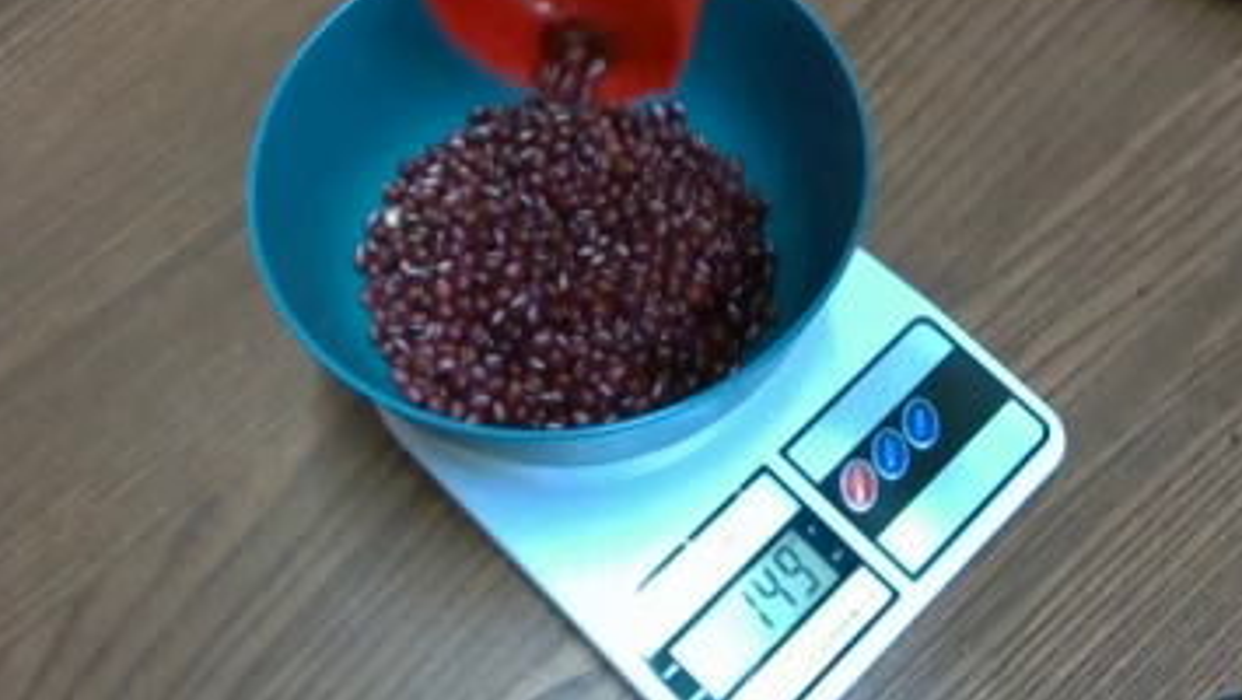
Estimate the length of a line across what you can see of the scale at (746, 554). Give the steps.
Actual span ≈ 15.0 cm
Edge pixels: (560, 611), (894, 277)
Span in the image = √((894 − 560)² + (611 − 277)²) = 472 px
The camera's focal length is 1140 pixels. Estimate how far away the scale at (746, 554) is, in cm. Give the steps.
Depth = focal length × actual span ÷ span in the image = 1140 × 15.0 ÷ 472 = 36.2 cm
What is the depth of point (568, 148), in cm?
36.1
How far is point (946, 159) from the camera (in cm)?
41.6
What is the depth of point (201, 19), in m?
0.467
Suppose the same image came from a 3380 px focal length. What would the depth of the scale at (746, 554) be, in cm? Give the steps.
Depth = focal length × actual span ÷ span in the image = 3380 × 15.0 ÷ 472 = 107.4 cm
